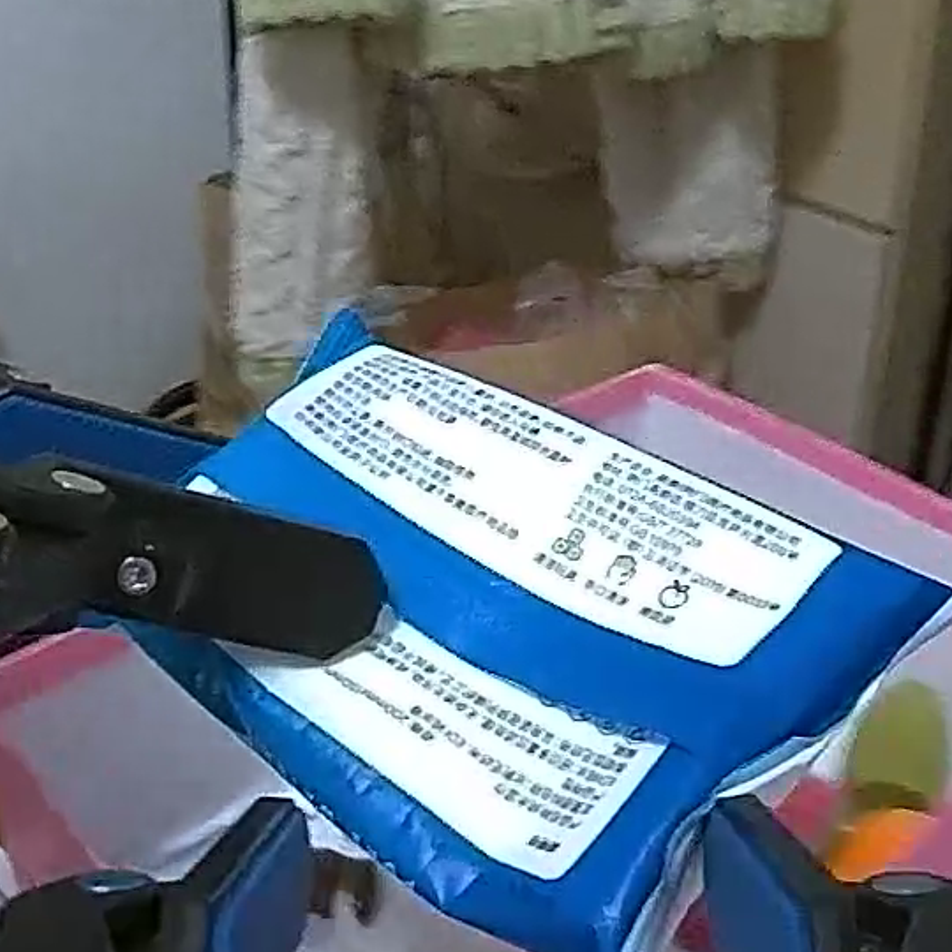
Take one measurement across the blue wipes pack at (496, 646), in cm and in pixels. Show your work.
Real span ~ 6.7 cm
Edge pixels: (342, 828), (656, 458)
Apparent span = sqrt((656 - 342)**2 + (828 - 458)**2) = 485 px
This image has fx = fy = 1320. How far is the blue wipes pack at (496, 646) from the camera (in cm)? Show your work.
Depth = focal length * real span / apparent span = 1320 * 6.7 / 485 = 18.2 cm
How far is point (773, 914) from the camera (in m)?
0.111
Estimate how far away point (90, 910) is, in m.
0.098
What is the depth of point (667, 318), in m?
1.278
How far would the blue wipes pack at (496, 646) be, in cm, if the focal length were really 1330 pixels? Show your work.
Depth = focal length * real span / apparent span = 1330 * 6.7 / 485 = 18.4 cm
